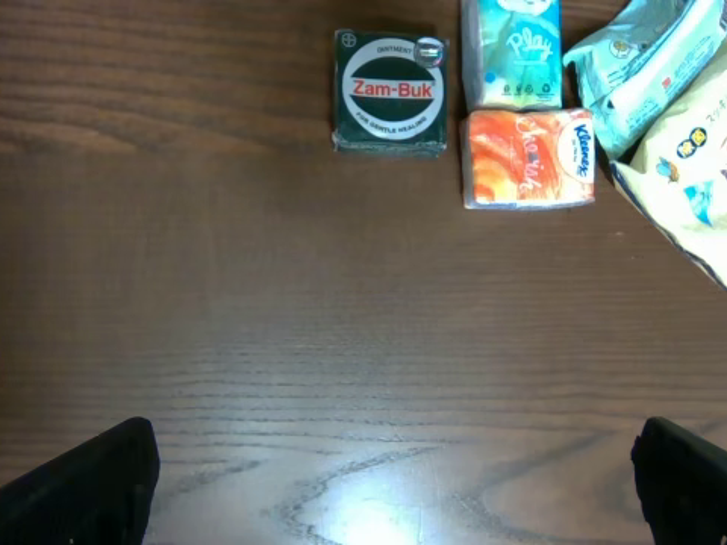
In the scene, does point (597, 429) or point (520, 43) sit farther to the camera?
point (597, 429)

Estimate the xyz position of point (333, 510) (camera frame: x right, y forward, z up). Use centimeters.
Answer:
(-1.7, 29.8, -14.4)

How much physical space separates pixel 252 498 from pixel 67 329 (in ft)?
0.472

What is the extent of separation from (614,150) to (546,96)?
0.058m

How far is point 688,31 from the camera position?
0.261 m

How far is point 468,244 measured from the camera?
29.9 centimetres

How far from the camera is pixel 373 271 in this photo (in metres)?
0.296

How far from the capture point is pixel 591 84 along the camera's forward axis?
0.267 meters

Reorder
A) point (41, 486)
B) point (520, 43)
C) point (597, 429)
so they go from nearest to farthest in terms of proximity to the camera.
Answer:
point (41, 486)
point (520, 43)
point (597, 429)

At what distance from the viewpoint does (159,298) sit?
0.288 meters

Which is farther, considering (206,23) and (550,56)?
(206,23)

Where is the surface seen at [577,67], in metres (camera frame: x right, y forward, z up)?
(0.120, 0.267, 0.115)

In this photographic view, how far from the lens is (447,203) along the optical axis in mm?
297

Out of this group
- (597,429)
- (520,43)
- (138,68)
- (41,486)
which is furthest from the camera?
(597,429)

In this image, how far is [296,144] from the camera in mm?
291

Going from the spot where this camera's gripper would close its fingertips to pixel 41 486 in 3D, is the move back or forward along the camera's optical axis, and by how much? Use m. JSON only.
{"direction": "back", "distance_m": 0.024}

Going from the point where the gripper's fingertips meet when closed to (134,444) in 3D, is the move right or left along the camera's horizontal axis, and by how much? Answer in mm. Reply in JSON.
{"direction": "left", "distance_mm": 47}

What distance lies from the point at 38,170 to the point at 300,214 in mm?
146

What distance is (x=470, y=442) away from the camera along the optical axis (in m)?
0.302

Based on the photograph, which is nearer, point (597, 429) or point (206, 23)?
point (206, 23)

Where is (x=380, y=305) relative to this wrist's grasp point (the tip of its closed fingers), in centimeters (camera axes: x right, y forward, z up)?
(0.6, 20.1, 1.4)

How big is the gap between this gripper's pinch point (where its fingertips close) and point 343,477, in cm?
22.2

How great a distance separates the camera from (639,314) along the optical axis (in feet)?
1.008

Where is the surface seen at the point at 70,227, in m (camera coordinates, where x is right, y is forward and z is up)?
(-0.164, 0.284, 0.025)

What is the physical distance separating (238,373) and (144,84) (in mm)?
173

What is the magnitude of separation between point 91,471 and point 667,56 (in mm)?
319

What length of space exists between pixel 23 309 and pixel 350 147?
0.203 meters
